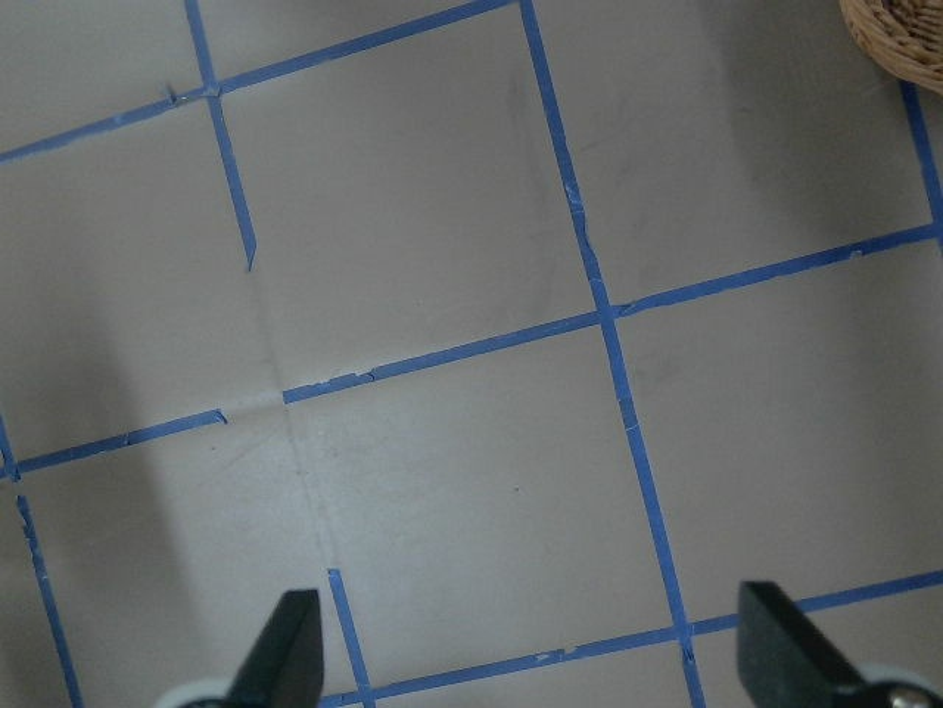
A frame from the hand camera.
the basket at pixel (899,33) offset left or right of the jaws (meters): right by 0.236
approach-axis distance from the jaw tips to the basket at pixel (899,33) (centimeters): 26.5
